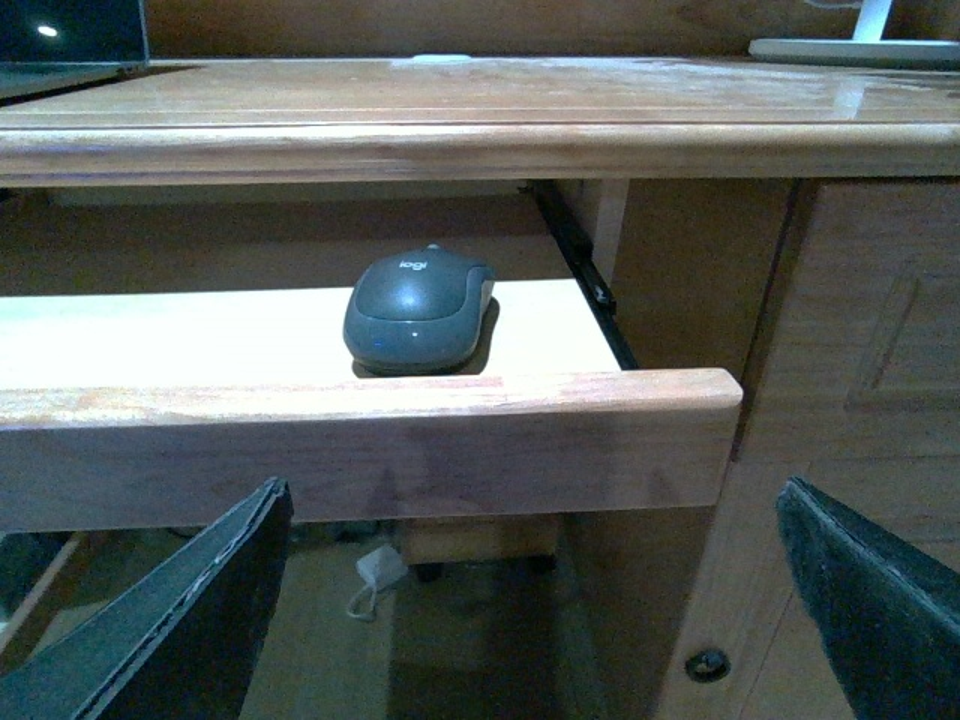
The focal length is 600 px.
Operator: Sideways direction to move the gripper toward the pull-out wooden tray at pixel 362,407?
Robot: left
Operator: Measured directly from the gripper's fingertips, is the mouse more than 0.19 m away? True or false?
Robot: false
